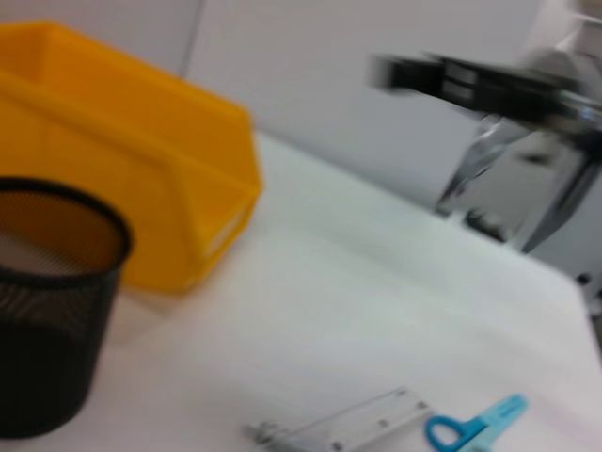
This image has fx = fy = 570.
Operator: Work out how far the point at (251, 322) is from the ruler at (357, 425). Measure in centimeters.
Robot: 10.8 cm.
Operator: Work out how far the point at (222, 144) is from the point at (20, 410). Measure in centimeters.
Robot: 26.1 cm.
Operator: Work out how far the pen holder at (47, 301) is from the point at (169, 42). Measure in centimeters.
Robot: 61.7 cm.
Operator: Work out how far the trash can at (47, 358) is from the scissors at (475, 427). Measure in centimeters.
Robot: 29.4 cm.
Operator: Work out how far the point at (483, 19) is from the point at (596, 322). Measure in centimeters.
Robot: 160.6 cm.
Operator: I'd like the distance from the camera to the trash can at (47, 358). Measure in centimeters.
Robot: 26.4 cm.
